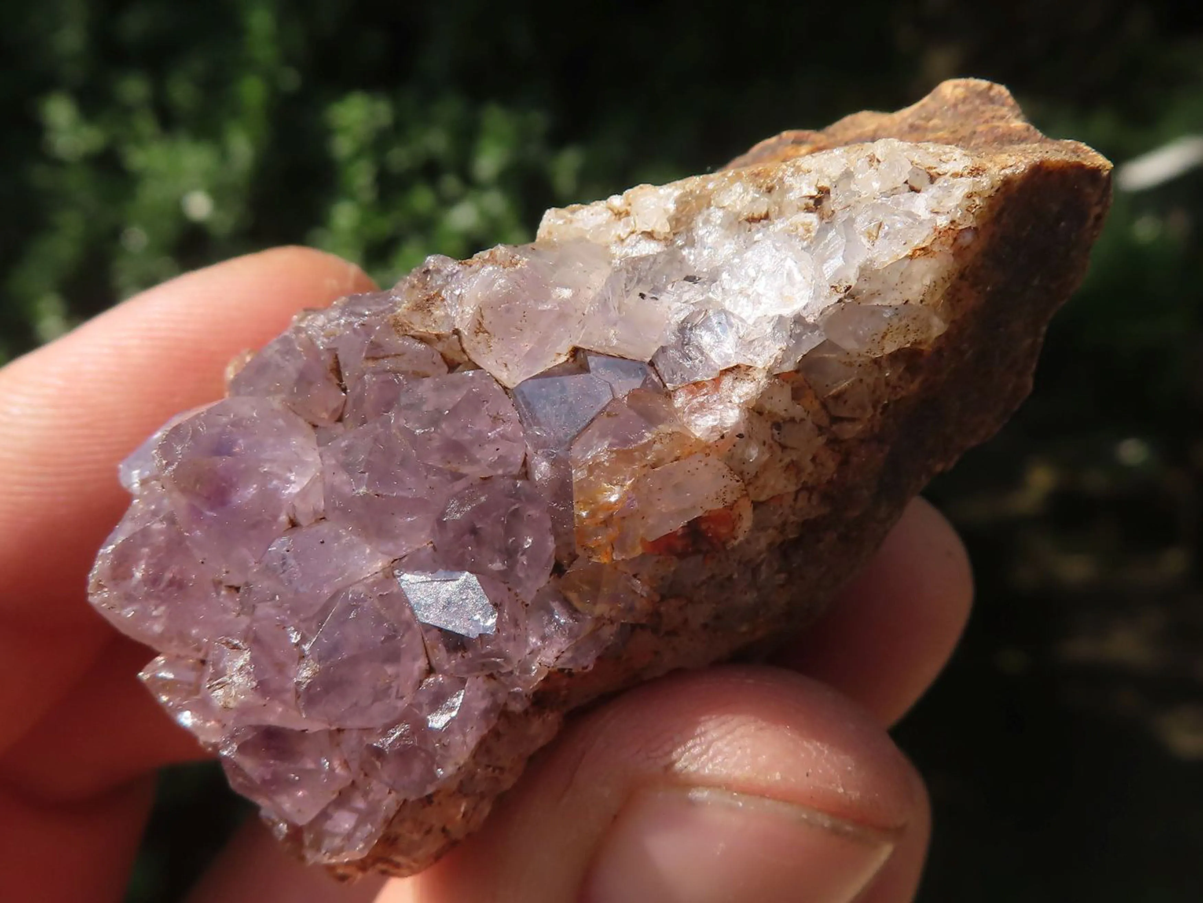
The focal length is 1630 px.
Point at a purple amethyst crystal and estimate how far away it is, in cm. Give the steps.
Position in the image: (560, 472)
Endpoints: (163, 703), (1094, 161)
Apparent size = √((1094 − 163)² + (703 − 161)²) = 1077 px
True size ≈ 6.3 cm
Depth = focal length × true size ÷ apparent size = 1630 × 6.3 ÷ 1077 = 9.5 cm
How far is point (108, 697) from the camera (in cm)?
12.6
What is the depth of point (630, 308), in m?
0.096
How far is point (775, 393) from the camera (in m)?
0.094
